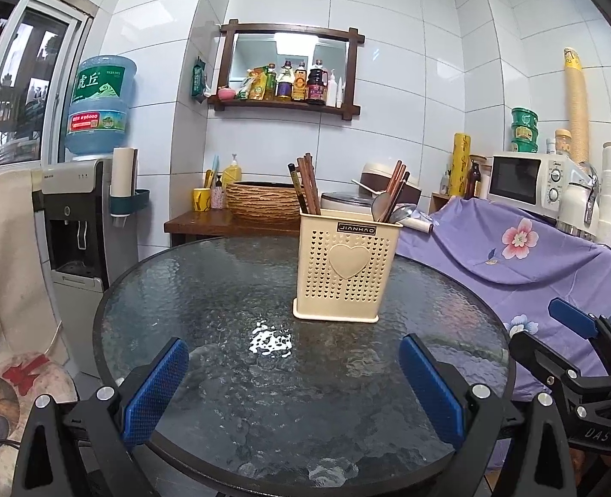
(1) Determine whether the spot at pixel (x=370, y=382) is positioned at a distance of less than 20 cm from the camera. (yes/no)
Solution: No.
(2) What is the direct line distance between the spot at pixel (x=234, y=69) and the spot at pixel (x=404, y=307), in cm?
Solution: It's about 140.4 cm.
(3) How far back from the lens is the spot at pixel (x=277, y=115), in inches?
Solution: The depth is 48.7 in.
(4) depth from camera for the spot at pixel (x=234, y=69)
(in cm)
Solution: The spot at pixel (x=234, y=69) sits about 115.1 cm away.
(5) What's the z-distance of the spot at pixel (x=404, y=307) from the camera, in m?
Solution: Estimated at 0.449 m.
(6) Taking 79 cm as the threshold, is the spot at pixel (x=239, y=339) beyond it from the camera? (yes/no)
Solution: No.
